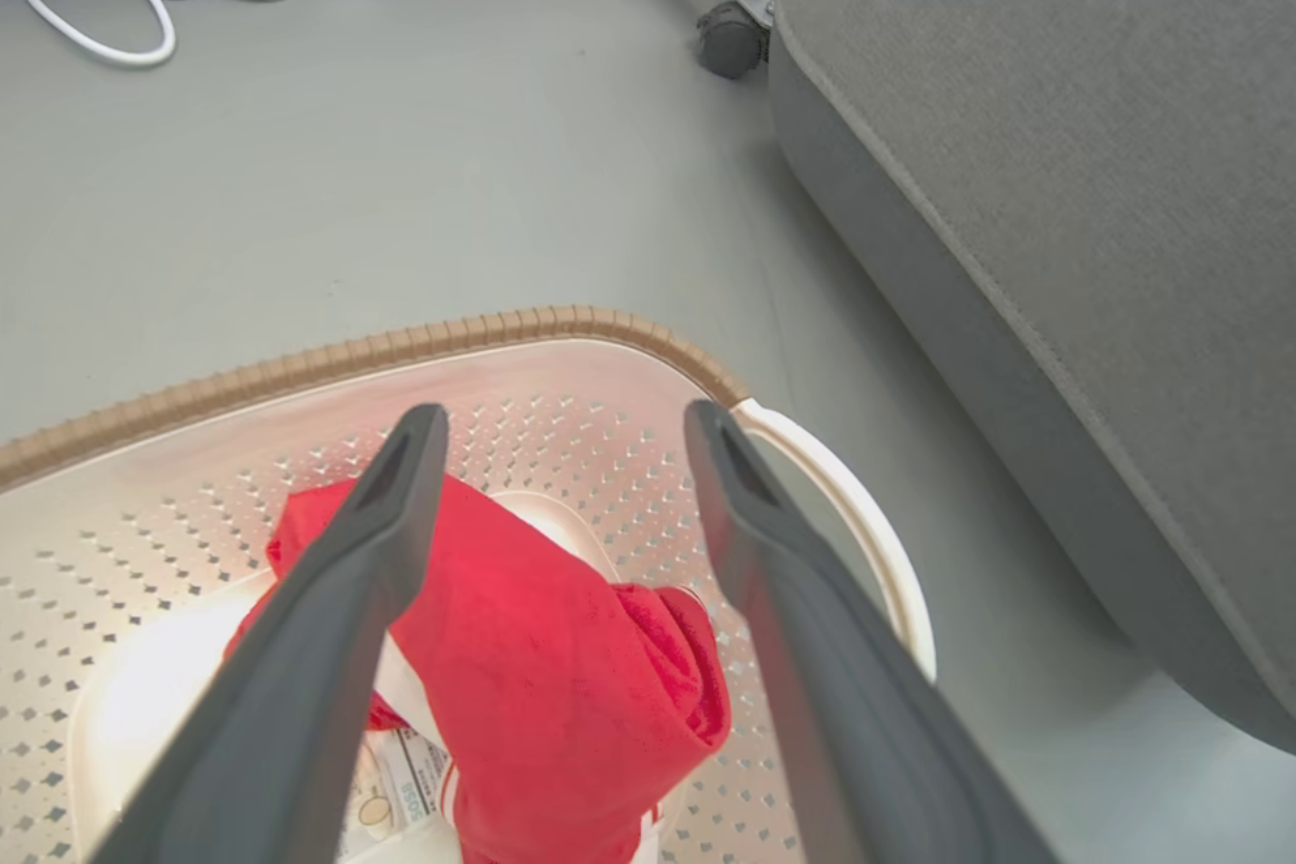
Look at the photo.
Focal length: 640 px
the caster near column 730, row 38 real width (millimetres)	68
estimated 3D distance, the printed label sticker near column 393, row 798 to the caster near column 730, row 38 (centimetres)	60.1
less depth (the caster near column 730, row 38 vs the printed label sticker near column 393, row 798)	printed label sticker
